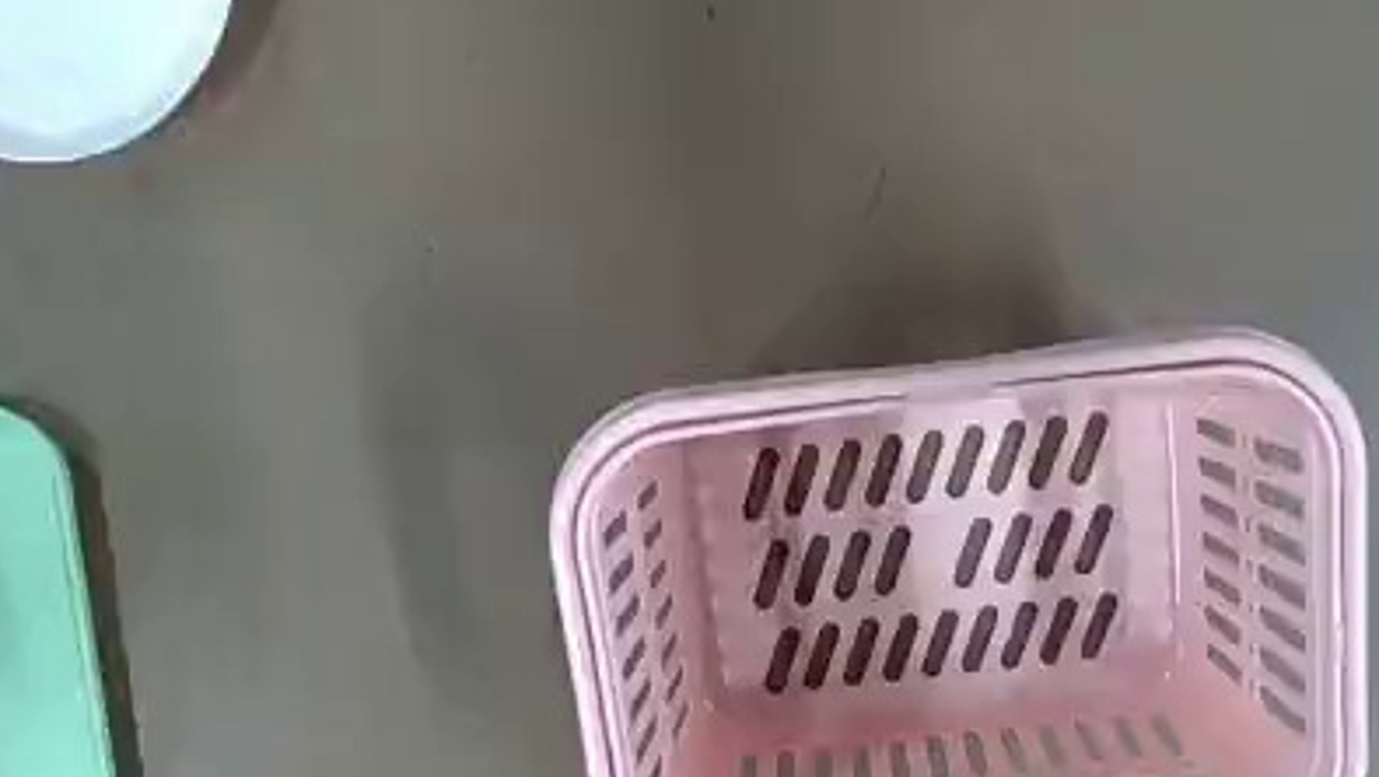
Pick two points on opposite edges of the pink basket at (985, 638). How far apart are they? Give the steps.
Physical size ≈ 27.2 cm
Edges: (575, 683), (1361, 596)
Size in pixels = √((1361 − 575)² + (683 − 596)²) = 791 px
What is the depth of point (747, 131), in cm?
56.8
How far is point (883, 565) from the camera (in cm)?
61.3
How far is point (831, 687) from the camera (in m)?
0.63
